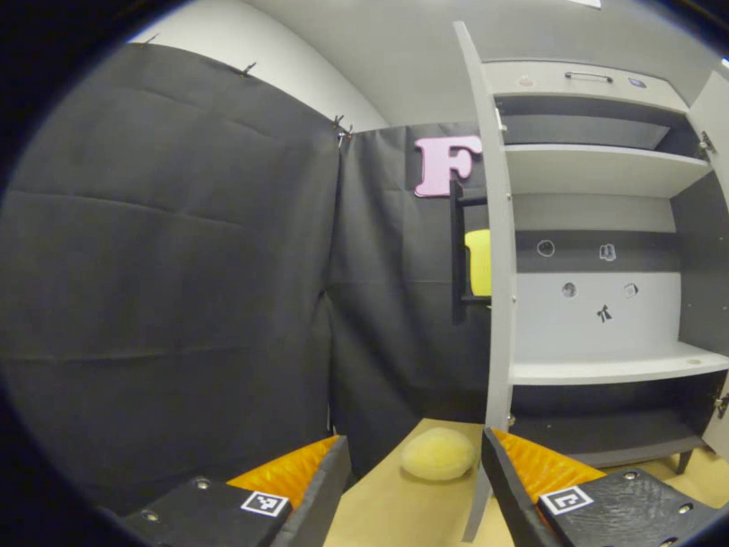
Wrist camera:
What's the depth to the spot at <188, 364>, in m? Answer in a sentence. Measured from the camera, the spot at <188, 364> is 0.626 m away.
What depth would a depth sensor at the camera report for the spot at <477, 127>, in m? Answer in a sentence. Seen from the camera, the spot at <477, 127> lies at a depth of 1.045 m.
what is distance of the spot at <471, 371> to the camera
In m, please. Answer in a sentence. The spot at <471, 371> is at a depth of 0.830 m.
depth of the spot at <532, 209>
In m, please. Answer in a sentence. The z-distance from the camera to the spot at <532, 209> is 0.626 m.
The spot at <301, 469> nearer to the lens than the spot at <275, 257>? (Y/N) Y
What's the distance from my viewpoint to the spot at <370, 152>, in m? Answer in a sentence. The spot at <370, 152> lies at roughly 1.160 m from the camera.
